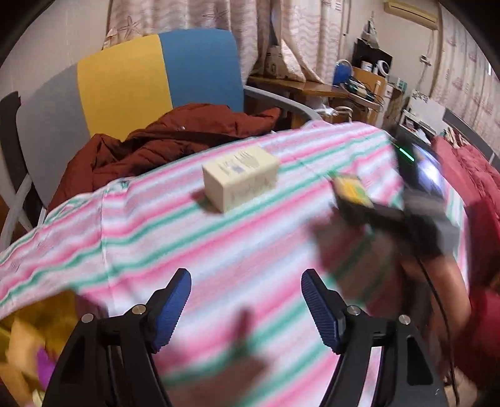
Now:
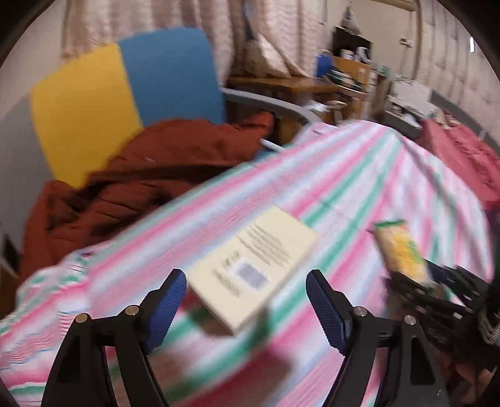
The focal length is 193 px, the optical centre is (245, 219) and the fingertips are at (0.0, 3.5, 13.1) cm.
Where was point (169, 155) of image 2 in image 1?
[196, 125]
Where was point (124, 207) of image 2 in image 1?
[159, 156]
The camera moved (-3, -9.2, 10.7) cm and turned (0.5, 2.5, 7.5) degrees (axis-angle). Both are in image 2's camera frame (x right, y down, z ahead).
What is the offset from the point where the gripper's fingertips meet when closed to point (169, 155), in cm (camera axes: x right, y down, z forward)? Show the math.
Same point in image 1: (196, 125)
Lens distortion: too large to triangulate
Depth ≈ 30.4 cm
Right of the camera ≈ -13.2 cm
Down from the camera ≈ -11.2 cm
From the fingertips = (right, down, depth) − fingertips = (-13.2, -11.2, 30.4) − (0.0, 3.5, 13.1) = (-13.2, -14.7, 17.3) cm
Between the fingers? no
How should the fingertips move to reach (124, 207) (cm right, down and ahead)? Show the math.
Same point in image 1: (159, 156)
Lens distortion: too large to triangulate
Depth ≈ 26.9 cm
Right of the camera ≈ -19.8 cm
Down from the camera ≈ -2.0 cm
From the fingertips = (right, down, depth) − fingertips = (-19.8, -2.0, 26.9) − (0.0, 3.5, 13.1) = (-19.8, -5.5, 13.8) cm
Between the fingers? no
